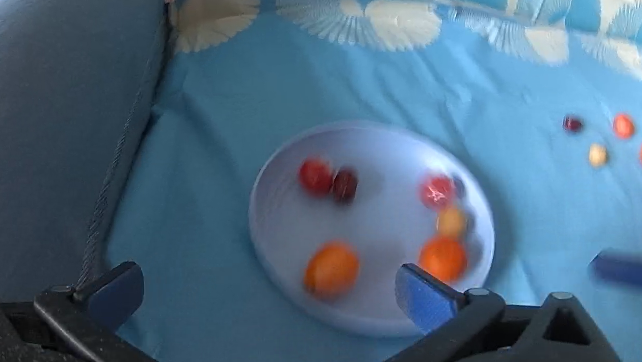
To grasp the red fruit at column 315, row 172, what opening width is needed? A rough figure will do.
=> 3 centimeters
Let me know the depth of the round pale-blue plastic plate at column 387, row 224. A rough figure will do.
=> 31 centimeters
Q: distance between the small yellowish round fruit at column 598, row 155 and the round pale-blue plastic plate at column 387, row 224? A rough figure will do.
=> 32 centimeters
